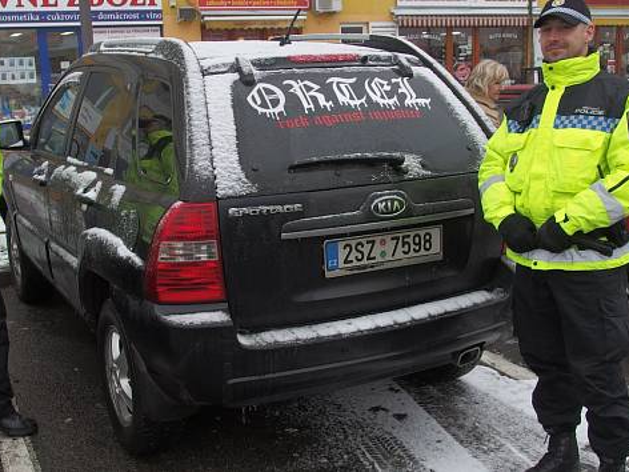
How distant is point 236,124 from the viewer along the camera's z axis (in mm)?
2867

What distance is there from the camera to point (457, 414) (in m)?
3.71

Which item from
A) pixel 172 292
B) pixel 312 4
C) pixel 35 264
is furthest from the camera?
pixel 312 4

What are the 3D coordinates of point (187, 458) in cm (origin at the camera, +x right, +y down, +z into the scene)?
(-55, 96, 332)

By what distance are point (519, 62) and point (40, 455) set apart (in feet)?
54.0

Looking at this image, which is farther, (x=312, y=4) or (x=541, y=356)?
(x=312, y=4)

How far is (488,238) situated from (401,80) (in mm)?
768

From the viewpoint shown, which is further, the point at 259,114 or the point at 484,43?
the point at 484,43

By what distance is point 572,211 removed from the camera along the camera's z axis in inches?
104

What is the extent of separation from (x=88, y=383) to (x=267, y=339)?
1785 millimetres

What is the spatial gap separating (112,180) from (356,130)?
3.56 ft

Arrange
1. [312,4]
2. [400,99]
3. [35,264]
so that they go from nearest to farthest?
[400,99] → [35,264] → [312,4]

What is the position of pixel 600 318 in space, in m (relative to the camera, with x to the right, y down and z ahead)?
(1.01, 0.29, 2.79)

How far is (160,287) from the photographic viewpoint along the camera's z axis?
273 cm

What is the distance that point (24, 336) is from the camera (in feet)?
16.1

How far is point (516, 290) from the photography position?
309 centimetres

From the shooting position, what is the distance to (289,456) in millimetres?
3321

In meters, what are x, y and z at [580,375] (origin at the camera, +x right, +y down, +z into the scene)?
(0.97, 0.51, 2.87)

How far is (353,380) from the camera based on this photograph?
293 cm

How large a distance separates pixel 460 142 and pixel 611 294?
90 centimetres

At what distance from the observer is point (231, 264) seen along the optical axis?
8.97ft

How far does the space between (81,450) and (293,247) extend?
1453 mm

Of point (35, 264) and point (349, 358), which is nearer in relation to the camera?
point (349, 358)
